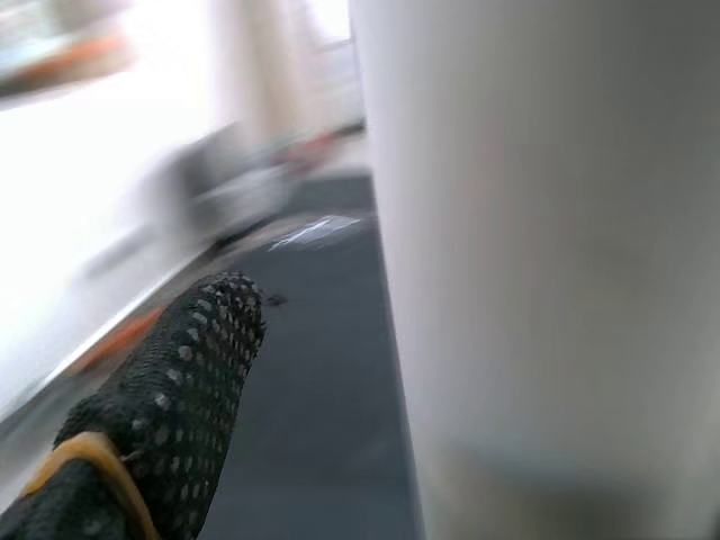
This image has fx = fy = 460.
Of the spot at (260,225) and the spot at (134,401), which has the smaller depth?
Answer: spot at (134,401)
What's the depth to the spot at (181,428)? [centimetres] Digits only.
Answer: 6.3
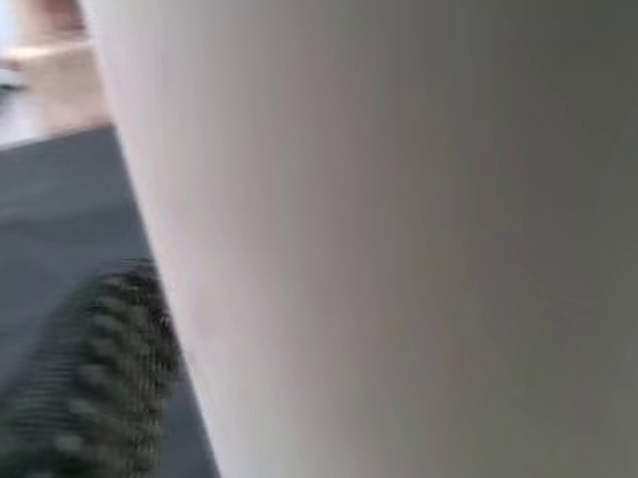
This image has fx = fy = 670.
What's the depth to the spot at (421,25)? [centimetres] Digits only.
Answer: 4.0
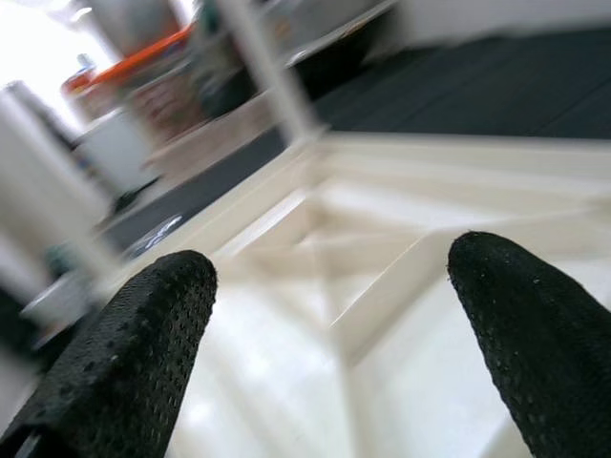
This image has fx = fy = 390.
What's the depth to the spot at (495,287)? [centimetres] Digits only.
Answer: 8.0
